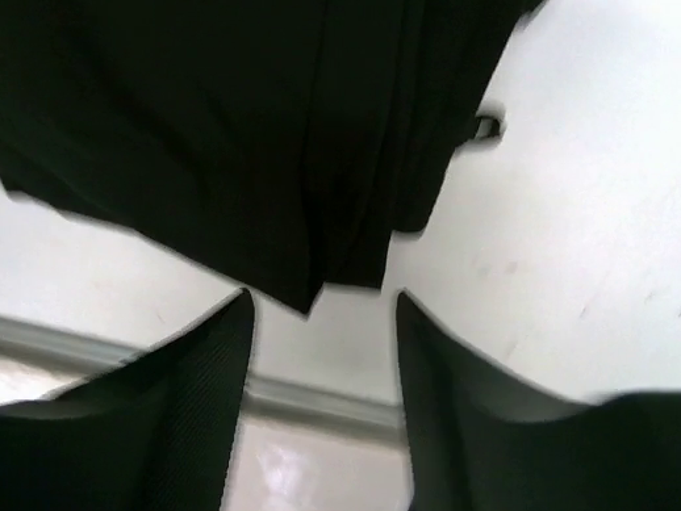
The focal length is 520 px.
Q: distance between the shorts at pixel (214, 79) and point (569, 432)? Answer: 0.220 m.
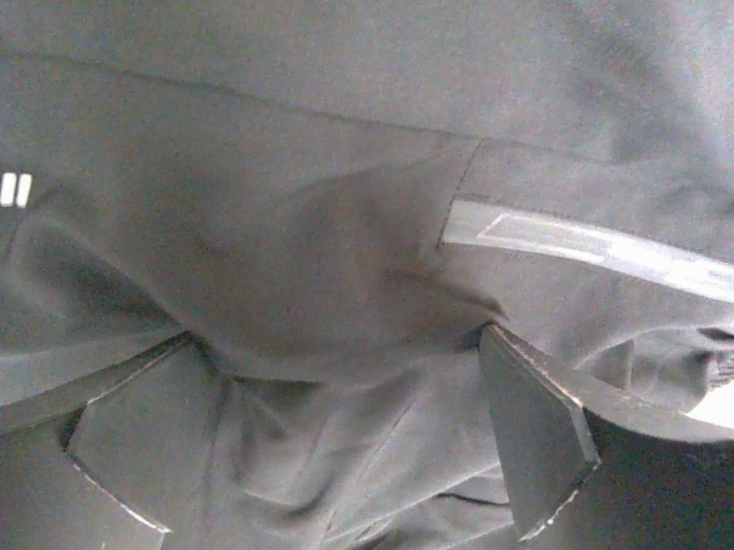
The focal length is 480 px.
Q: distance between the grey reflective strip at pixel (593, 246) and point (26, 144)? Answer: 0.146 m.
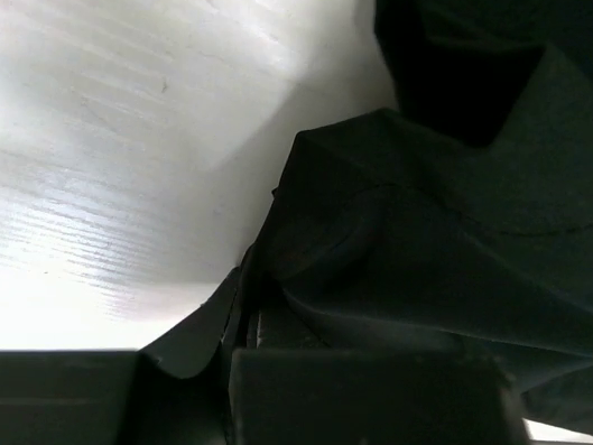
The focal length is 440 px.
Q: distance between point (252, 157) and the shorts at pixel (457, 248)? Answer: 0.063 m.
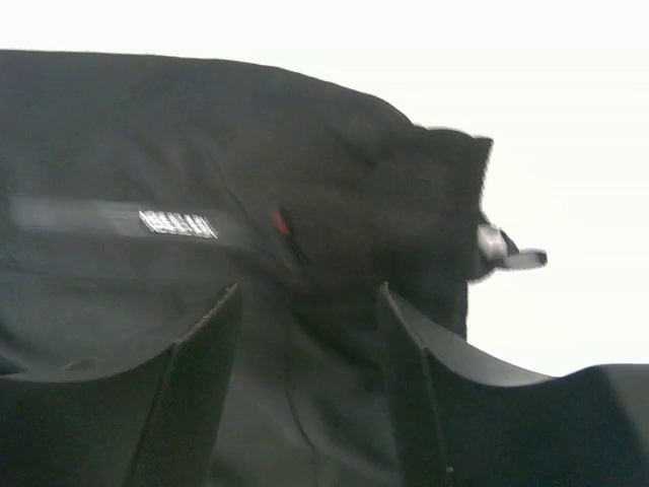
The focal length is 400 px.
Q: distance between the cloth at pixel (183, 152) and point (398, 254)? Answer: 0.118 m.
